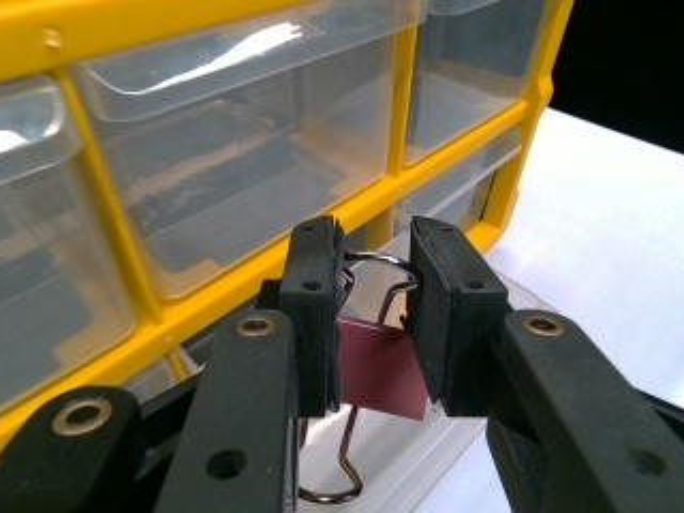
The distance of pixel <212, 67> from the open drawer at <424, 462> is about 21.1 centimetres.
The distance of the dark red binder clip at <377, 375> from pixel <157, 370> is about 8.1 centimetres.
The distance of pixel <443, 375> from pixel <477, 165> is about 20.2 centimetres.
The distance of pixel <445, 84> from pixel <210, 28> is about 12.8 centimetres.
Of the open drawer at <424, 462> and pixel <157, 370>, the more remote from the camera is the open drawer at <424, 462>.
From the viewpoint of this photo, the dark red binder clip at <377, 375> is 12.2 centimetres away.
